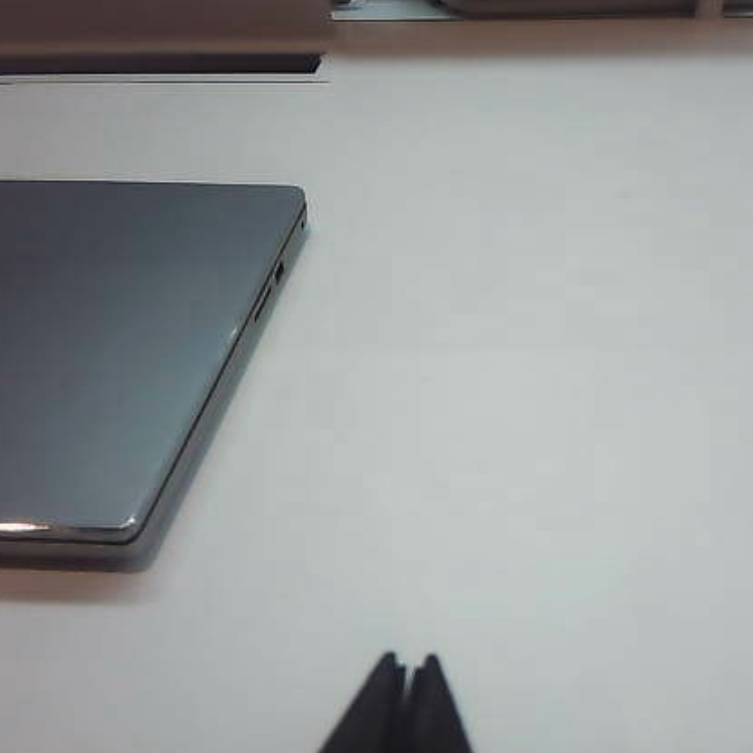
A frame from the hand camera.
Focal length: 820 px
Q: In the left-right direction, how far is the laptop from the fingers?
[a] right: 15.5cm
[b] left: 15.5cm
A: b
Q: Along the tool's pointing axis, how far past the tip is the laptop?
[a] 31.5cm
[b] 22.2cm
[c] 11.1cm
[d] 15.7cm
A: b
